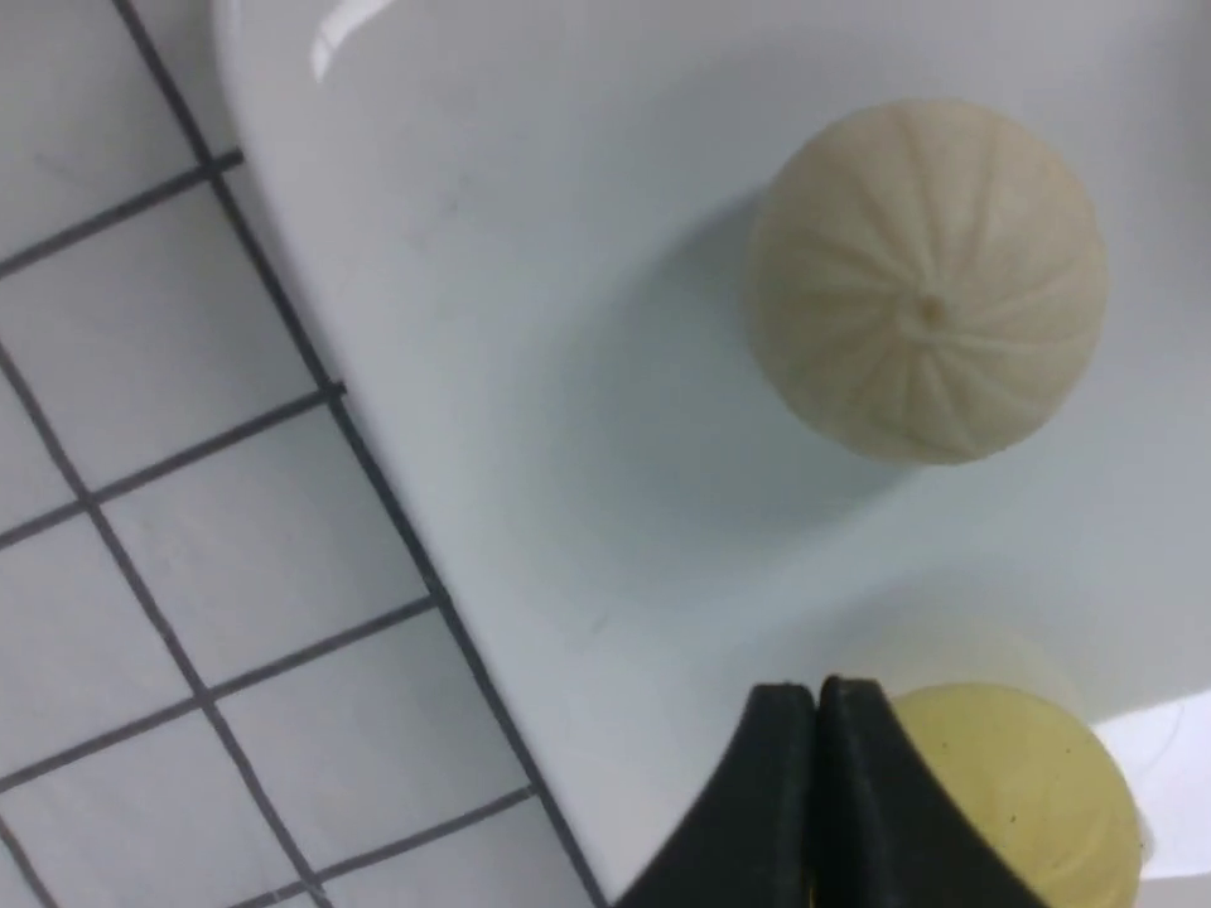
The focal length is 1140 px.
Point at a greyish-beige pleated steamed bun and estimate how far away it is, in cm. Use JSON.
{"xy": [926, 285], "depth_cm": 14.1}
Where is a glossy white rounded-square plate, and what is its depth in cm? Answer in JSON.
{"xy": [522, 380], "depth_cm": 18.4}
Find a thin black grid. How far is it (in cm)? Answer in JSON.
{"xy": [144, 380], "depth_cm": 20.0}
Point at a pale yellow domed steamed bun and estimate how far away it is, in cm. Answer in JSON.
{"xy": [1040, 781], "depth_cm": 17.3}
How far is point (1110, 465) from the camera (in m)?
0.189
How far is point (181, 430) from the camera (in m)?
0.202
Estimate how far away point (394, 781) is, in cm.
21.5
